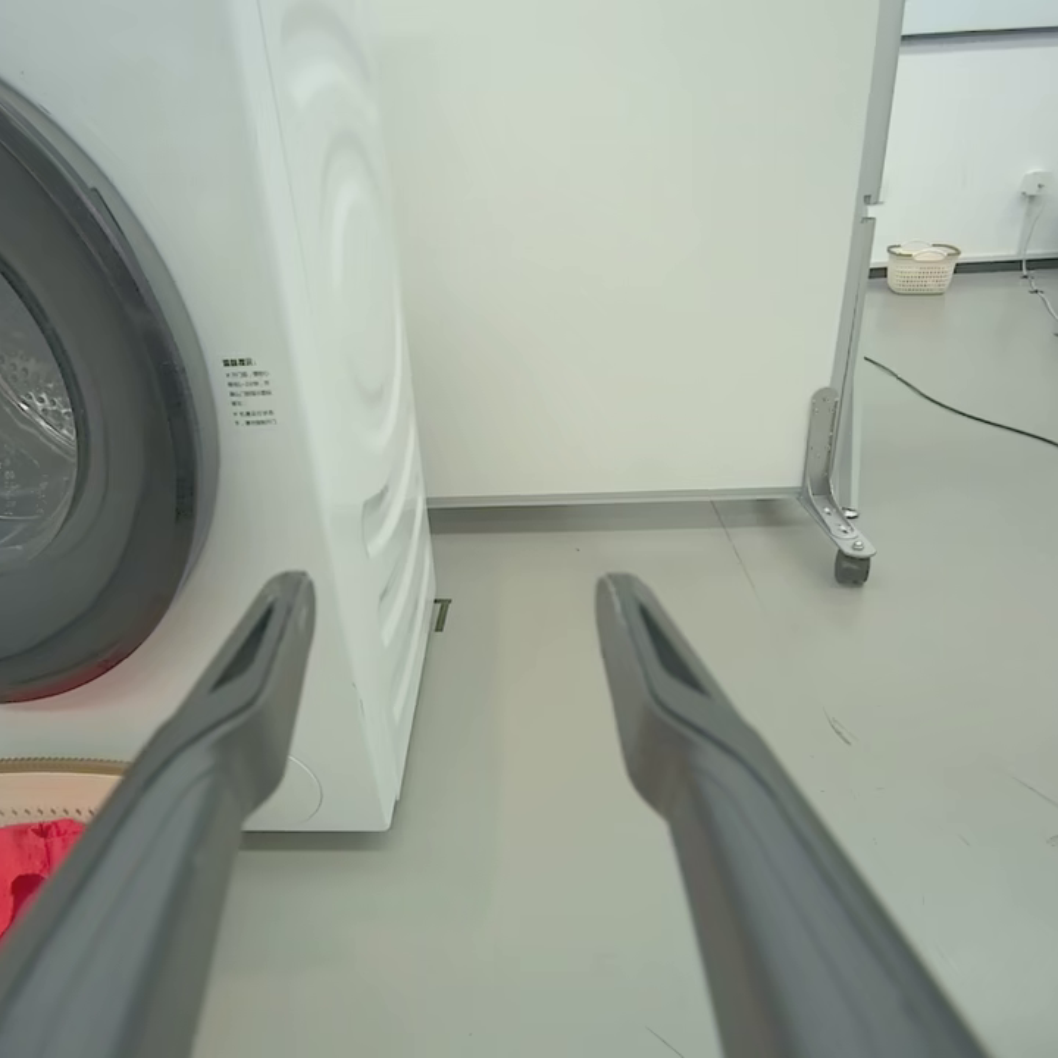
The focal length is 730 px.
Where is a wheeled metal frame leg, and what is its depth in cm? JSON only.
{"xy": [833, 516], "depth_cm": 102.3}
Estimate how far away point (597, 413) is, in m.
1.056
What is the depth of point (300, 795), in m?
0.615
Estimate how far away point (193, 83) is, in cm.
37.0
